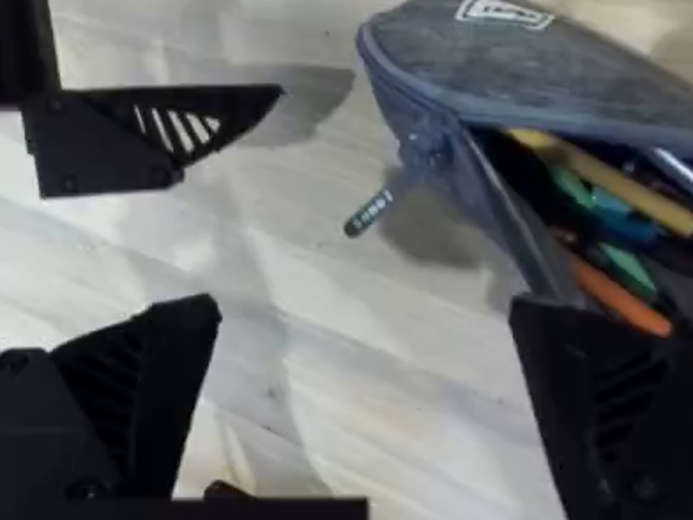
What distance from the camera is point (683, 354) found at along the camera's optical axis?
0.450 ft

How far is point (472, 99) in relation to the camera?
9.00 inches

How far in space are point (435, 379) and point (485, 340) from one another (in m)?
0.040

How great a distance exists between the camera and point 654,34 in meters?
0.279

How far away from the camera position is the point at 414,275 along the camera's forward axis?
0.361 metres

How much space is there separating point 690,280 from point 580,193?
2.27 inches

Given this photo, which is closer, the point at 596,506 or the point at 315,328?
the point at 596,506

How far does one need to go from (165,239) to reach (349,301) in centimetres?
13.7

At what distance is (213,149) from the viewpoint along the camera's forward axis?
0.273m

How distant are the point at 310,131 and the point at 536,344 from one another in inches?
9.20

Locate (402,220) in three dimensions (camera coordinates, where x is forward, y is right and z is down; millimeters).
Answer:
(355, 31, -22)

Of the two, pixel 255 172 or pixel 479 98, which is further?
pixel 255 172

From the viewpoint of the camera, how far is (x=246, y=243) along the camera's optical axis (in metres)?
0.405

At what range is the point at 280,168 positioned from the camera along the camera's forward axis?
1.246 feet

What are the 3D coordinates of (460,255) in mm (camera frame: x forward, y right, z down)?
(346, 61, -2)

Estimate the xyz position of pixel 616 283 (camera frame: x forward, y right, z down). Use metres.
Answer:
(0.285, 0.119, 0.011)

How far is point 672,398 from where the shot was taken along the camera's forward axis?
12.5cm

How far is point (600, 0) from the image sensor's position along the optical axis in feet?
0.934

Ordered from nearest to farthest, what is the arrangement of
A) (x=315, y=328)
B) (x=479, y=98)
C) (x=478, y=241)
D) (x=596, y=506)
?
(x=596, y=506), (x=479, y=98), (x=478, y=241), (x=315, y=328)

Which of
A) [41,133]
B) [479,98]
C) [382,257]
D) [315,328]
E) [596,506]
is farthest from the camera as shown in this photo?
[315,328]

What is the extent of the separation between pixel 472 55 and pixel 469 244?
4.79 inches

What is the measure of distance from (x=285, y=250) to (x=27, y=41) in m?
0.179
